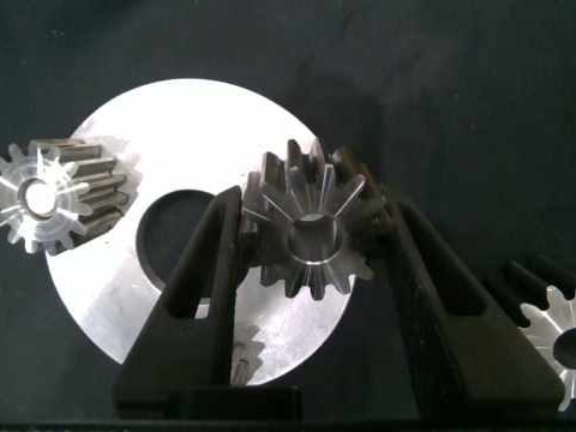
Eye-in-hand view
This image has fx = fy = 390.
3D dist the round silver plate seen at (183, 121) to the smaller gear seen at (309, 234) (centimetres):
8
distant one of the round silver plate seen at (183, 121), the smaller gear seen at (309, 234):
round silver plate
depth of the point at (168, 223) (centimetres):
17
